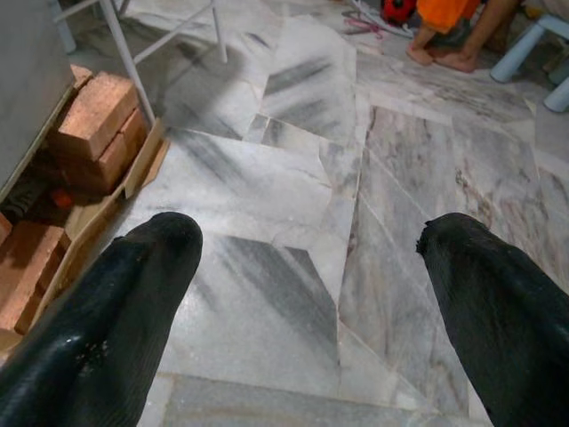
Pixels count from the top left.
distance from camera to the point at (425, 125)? The point at (425, 125) sits about 126.8 centimetres away.
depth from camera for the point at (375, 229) About 97.2 centimetres from the camera.
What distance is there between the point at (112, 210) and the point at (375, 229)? 66.3 centimetres
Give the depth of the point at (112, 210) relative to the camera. Roughly 83.5 centimetres.
